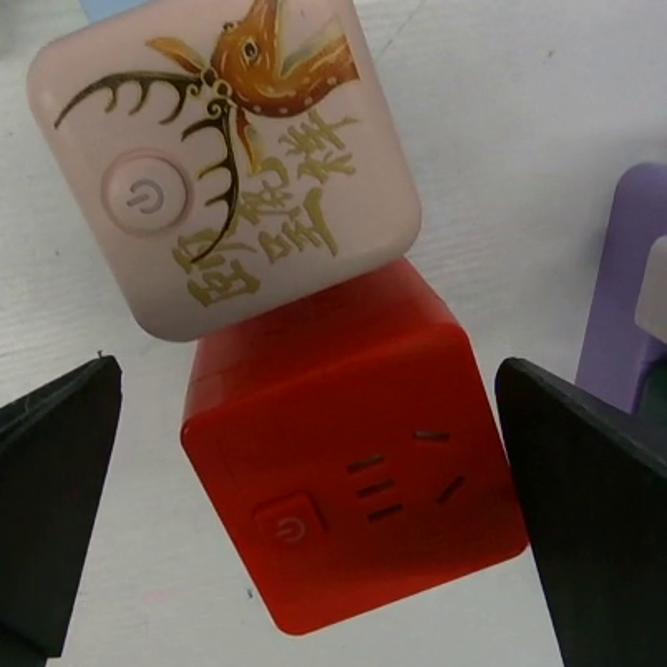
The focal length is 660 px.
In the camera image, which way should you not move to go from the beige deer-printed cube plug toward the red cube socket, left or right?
Left.

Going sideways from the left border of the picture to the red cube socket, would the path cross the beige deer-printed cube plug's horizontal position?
Yes.

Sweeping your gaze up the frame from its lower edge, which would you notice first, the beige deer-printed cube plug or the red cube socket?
The red cube socket.

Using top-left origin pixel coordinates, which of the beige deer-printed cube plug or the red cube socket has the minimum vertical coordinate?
The beige deer-printed cube plug.

